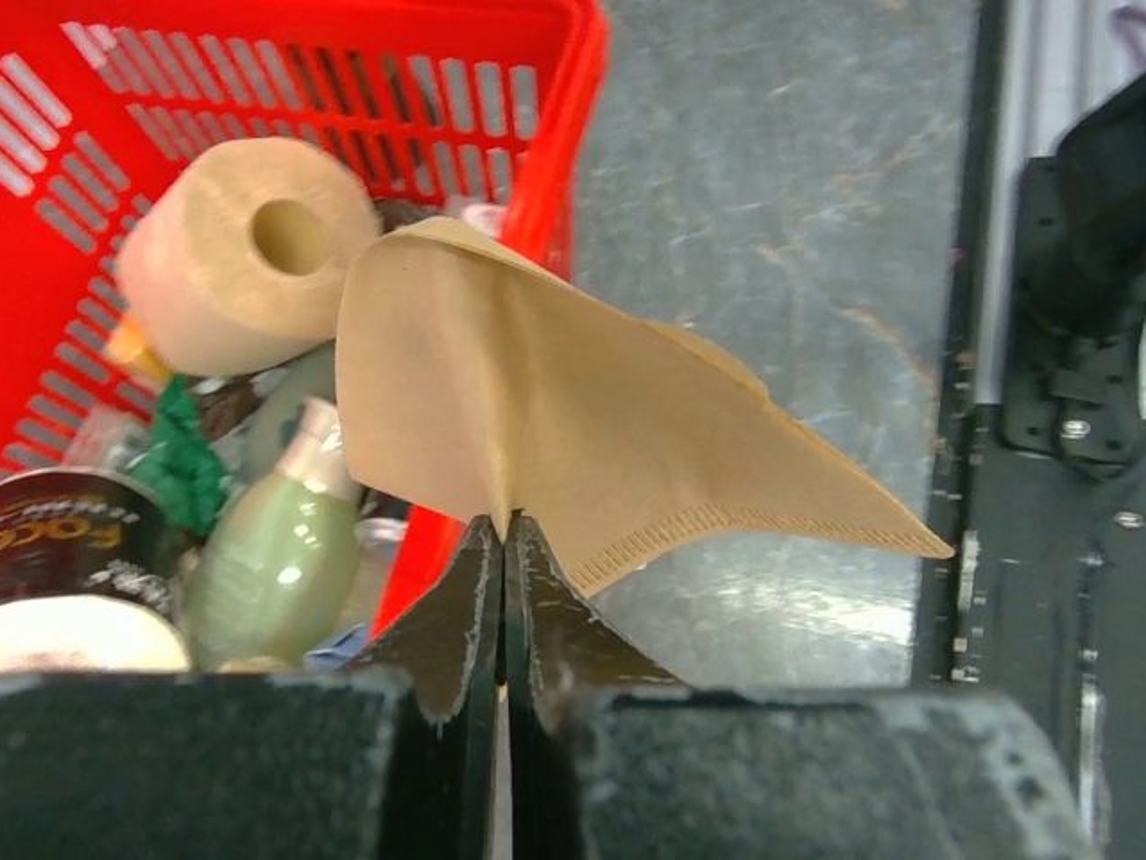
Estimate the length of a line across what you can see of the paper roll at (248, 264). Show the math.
Physical size ≈ 15.0 cm
Opposite edges: (161, 362), (339, 164)
Size in the image = √((339 - 161)² + (362 - 164)²) = 266 px
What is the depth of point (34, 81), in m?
0.40
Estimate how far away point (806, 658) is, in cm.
41.9
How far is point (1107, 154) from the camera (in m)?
0.35
